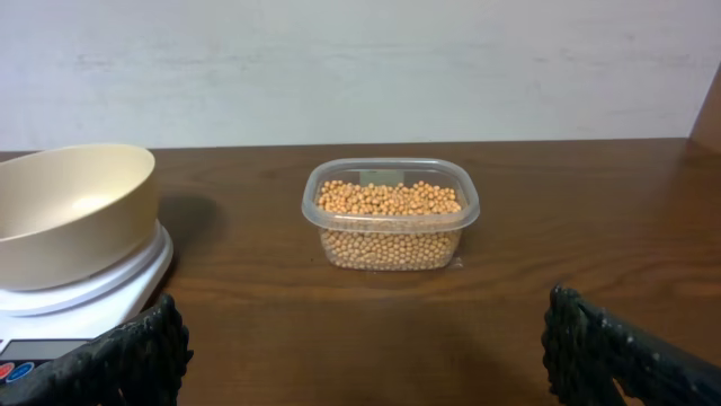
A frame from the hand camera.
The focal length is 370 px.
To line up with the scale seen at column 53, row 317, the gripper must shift left.
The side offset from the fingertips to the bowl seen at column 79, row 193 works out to 29.0 cm left.
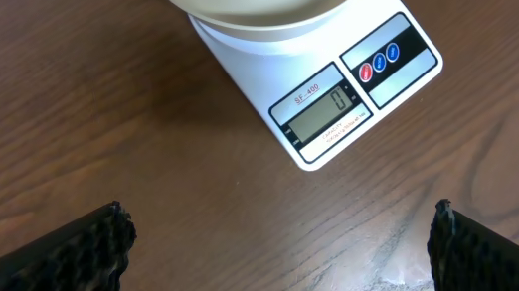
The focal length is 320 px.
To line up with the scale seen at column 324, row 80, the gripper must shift right.
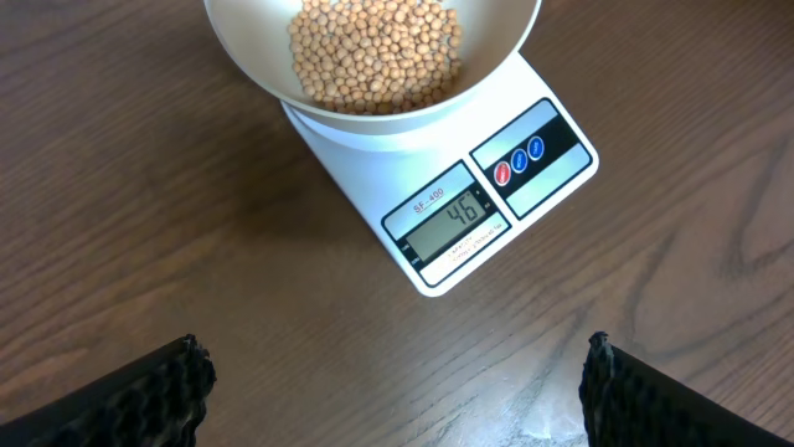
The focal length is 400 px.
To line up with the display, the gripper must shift right.
